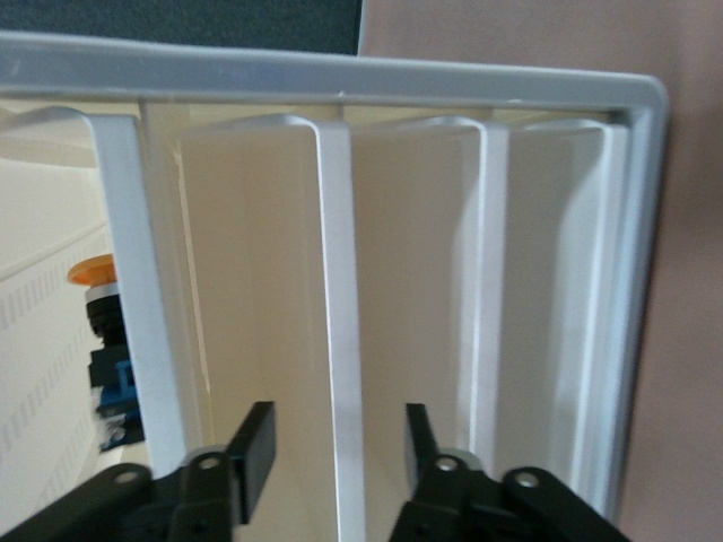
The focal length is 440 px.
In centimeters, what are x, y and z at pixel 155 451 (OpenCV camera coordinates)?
(-7.2, 6.0, 14.8)

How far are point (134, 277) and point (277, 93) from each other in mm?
72

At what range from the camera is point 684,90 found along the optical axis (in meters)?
0.189

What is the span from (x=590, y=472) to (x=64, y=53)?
0.288 meters

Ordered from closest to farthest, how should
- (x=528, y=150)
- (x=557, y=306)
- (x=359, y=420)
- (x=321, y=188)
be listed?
(x=321, y=188), (x=359, y=420), (x=528, y=150), (x=557, y=306)

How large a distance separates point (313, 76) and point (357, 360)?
9.9 cm

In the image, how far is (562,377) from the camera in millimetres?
244

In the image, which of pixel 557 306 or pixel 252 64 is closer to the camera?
pixel 252 64

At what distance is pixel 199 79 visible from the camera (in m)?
0.126

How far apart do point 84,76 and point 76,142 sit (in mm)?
79

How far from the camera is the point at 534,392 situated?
25.0 cm

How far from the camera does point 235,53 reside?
128 millimetres

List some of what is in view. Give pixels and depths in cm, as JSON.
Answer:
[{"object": "orange-capped switch", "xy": [96, 277], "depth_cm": 18.4}]

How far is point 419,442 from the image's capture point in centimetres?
13.3

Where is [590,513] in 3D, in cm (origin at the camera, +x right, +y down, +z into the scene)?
(5.1, 5.3, 9.7)

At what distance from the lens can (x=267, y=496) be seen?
243 mm

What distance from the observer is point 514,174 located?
194 millimetres

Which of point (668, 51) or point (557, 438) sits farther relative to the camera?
point (557, 438)
